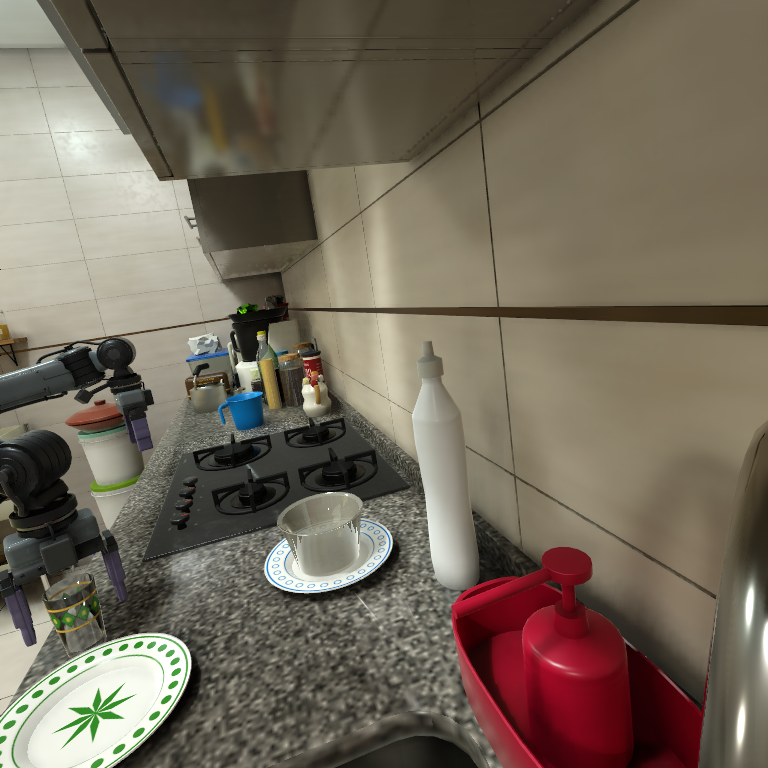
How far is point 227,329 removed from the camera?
2.711 m

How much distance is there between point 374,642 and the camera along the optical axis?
543 mm

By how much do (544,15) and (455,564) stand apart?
565 mm

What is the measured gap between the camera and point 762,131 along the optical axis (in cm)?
25.2

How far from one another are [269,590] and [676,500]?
54.4 centimetres

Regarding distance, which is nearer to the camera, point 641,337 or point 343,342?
point 641,337

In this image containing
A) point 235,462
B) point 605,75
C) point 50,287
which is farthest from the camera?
point 50,287

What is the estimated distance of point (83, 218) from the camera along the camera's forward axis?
241.7cm

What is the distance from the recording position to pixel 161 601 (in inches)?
26.96

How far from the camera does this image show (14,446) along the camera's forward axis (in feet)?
1.772

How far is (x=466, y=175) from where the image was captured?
550 millimetres

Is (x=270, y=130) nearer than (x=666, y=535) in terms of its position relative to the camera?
No

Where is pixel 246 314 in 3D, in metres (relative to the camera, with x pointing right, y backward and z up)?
(-0.564, -1.902, 0.285)

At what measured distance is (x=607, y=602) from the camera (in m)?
0.460

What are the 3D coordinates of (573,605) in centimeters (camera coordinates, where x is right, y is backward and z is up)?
(15.2, -37.3, -17.8)

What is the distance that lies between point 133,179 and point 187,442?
171.9 cm

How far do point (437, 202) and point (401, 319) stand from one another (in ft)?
0.895

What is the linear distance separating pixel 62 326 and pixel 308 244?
67.37 inches

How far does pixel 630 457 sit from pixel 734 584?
330mm

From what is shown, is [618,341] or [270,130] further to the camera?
[270,130]

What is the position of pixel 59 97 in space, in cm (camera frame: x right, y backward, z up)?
(-161.4, -230.9, 142.5)

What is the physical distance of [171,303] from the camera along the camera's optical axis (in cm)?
260.1

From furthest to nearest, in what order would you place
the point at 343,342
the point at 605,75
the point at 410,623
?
the point at 343,342
the point at 410,623
the point at 605,75
